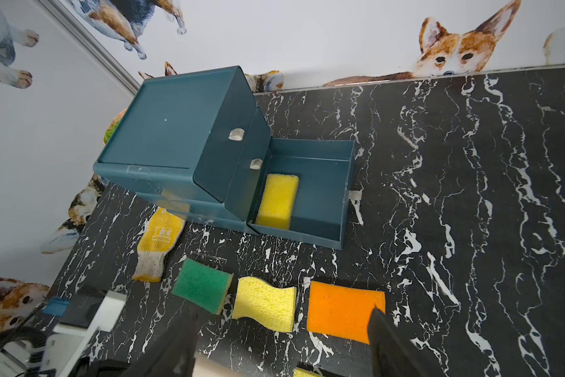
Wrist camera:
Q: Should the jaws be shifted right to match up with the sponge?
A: no
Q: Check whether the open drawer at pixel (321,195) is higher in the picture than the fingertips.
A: yes
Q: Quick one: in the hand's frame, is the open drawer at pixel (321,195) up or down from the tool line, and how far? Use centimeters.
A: down: 10.9 cm
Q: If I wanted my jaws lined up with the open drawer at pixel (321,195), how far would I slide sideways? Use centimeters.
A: right: 7.4 cm
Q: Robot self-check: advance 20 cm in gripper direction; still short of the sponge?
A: yes
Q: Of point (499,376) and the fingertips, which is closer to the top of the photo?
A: the fingertips
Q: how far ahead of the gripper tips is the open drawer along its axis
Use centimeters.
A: 33.9 cm
